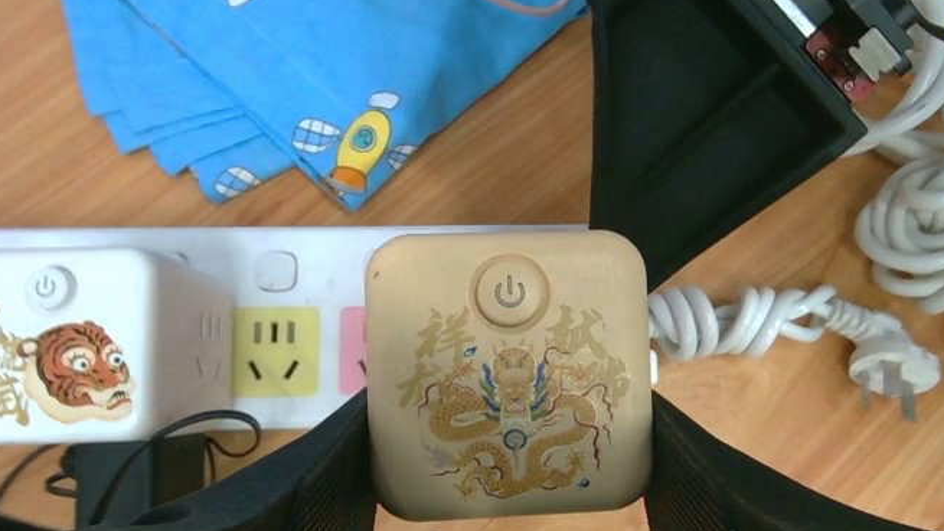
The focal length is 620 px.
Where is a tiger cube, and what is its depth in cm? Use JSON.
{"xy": [91, 335], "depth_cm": 17.5}
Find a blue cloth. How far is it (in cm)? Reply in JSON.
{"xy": [350, 56], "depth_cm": 27.0}
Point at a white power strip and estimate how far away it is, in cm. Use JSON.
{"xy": [287, 267], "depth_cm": 24.1}
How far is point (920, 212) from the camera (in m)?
0.251
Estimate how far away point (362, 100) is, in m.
0.265
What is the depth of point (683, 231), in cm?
16.6
